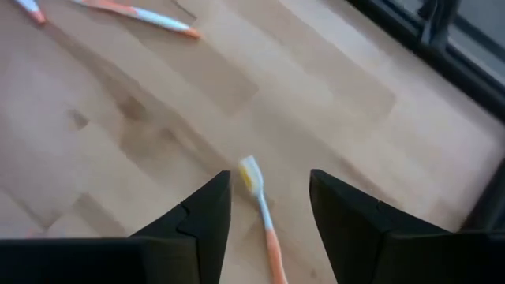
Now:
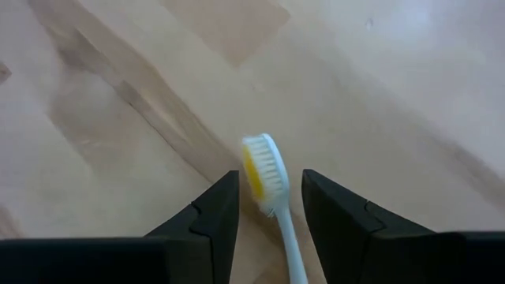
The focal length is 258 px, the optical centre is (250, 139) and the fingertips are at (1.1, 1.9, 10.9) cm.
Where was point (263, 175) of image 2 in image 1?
[250, 176]
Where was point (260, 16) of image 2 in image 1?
[242, 88]
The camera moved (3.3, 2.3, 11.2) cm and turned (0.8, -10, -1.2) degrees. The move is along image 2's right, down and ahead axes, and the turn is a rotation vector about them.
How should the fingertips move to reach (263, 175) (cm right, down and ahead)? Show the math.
In image 1: (250, 176)
Lens distortion: small, but there's too little parallax to triangulate reliably
Depth by eye ≈ 11.2 cm
Right of the camera = (x - centre x) * depth / focal length = (263 - 250) * 11.2 / 258 = 0.6 cm
Down from the camera = (y - centre y) * depth / focal length = (175 - 139) * 11.2 / 258 = 1.6 cm
Offset = (right, down, depth) - fingertips = (0.6, 1.6, 11.2) - (1.1, 1.9, 10.9) = (-0.5, -0.3, 0.3) cm
Between the fingers? yes
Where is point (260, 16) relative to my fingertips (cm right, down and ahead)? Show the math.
In image 1: (242, 88)
Lens distortion: small
Without the rotation = (242, 88) rotated by (-0.8, 10, 1.2) degrees = (288, 92)
Parallax in y = 92 - 16 = 76 px
Pixels from centre = 92 - 139 = -47 px
Depth = (focal length * move down - pixels from centre * move ahead) / parallax = (258 * 2.3 - (-47) * 11.2) / 76 = (593.4 - (-526.4)) / 76 = 1119.8 / 76 = 14.7 cm
Right of the camera = (x - centre x) * depth / focal length = (260 - 250) * 14.7 / 258 = 0.6 cm
Down from the camera = (y - centre y) * depth / focal length = (16 - 139) * 14.7 / 258 = -7.0 cm
Offset = (right, down, depth) - fingertips = (0.6, -7.0, 14.7) - (1.1, 1.9, 10.9) = (-0.5, -8.9, 3.8) cm
Between the fingers? no
